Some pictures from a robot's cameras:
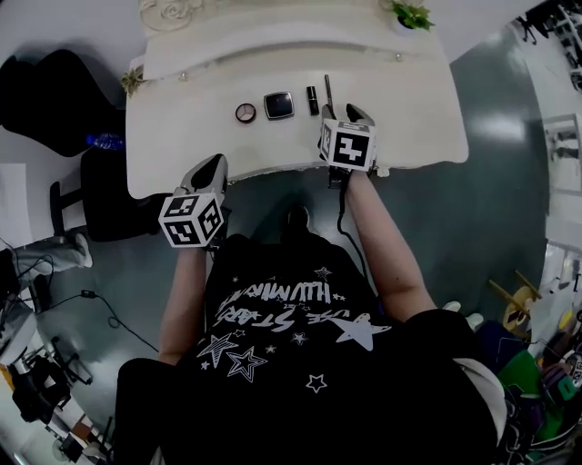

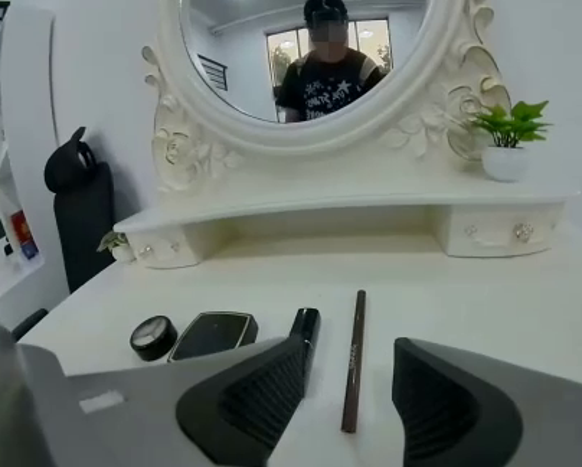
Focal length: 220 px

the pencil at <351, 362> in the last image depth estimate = 14.5 centimetres.
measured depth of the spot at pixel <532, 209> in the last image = 15.1 centimetres.
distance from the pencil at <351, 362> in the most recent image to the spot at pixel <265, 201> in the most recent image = 21.7 centimetres.
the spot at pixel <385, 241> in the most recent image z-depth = 30.2 centimetres.
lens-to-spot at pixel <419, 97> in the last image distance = 24.2 centimetres.
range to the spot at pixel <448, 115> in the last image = 23.3 centimetres.
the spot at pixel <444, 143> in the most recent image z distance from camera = 25.5 centimetres.
